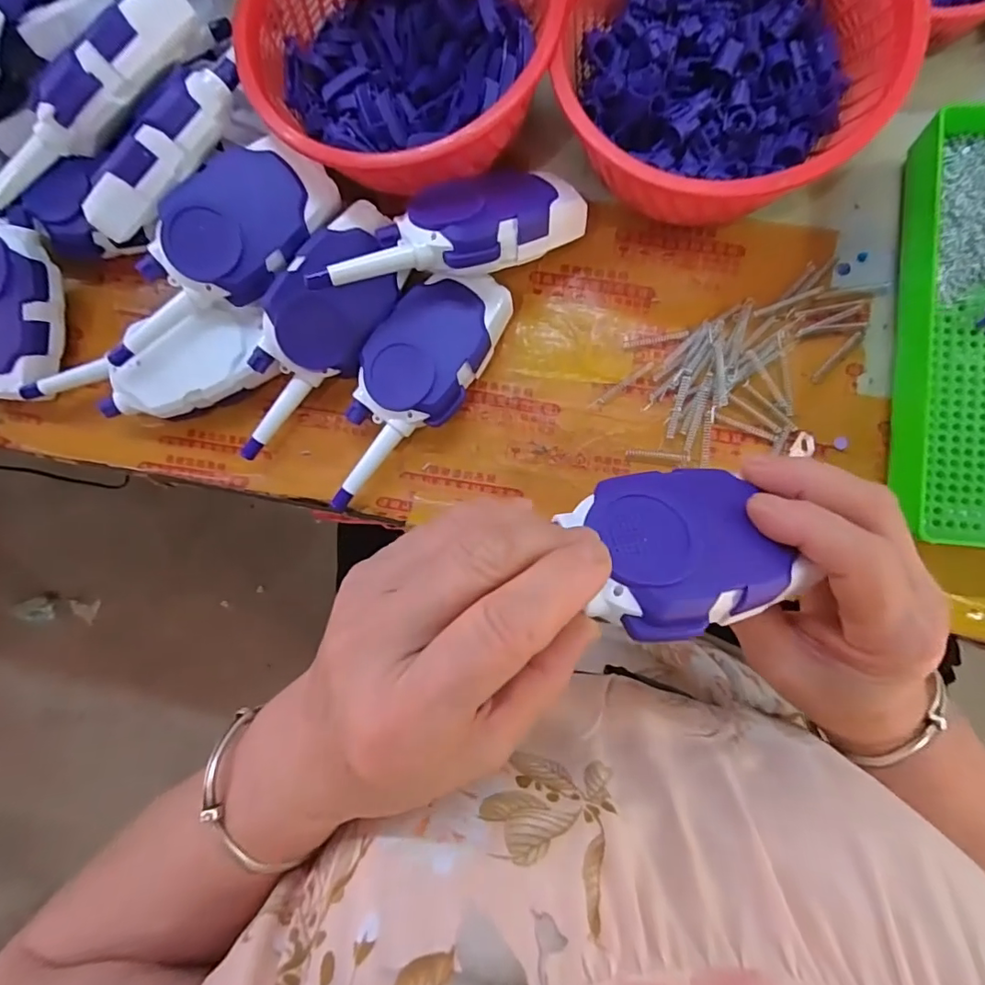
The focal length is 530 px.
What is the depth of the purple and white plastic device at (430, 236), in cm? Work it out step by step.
Edges: (307, 277), (587, 205)
True span: about 16.5 cm
Span in pixels = sqrt((587 - 307)^2 + (277 - 205)^2) = 289 px
Depth = focal length * true span / span in pixels = 530 * 16.5 / 289 = 30.3 cm
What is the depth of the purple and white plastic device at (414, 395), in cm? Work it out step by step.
Edges: (491, 276), (332, 509)
True span: about 17.7 cm
Span in pixels = sqrt((491 - 332)^2 + (509 - 276)^2) = 282 px
Depth = focal length * true span / span in pixels = 530 * 17.7 / 282 = 33.3 cm
